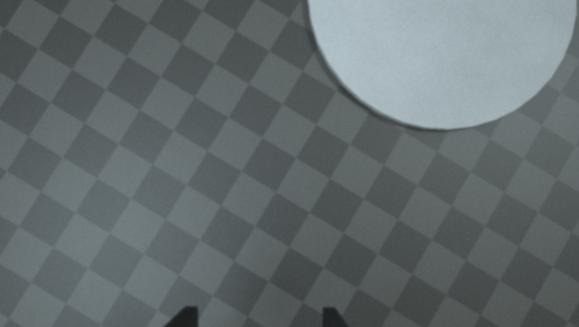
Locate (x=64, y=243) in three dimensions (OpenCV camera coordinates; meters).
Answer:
(-0.073, 0.026, 0.184)

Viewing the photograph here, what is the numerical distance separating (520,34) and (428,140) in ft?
0.154

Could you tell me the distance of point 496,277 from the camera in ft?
0.622

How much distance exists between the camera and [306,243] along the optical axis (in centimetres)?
18.8

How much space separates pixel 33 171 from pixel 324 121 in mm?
97

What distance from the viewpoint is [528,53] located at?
18.9 cm

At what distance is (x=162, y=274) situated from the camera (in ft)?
0.608

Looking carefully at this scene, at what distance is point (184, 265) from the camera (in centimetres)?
18.6

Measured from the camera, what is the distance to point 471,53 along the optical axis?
0.188 m

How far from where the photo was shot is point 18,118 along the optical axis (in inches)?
7.30

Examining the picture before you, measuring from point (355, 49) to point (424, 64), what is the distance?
0.077 feet

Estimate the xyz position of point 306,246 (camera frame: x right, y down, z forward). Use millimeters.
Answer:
(6, 27, 187)

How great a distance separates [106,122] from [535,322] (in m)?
0.157

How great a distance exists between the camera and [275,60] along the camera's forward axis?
190 mm
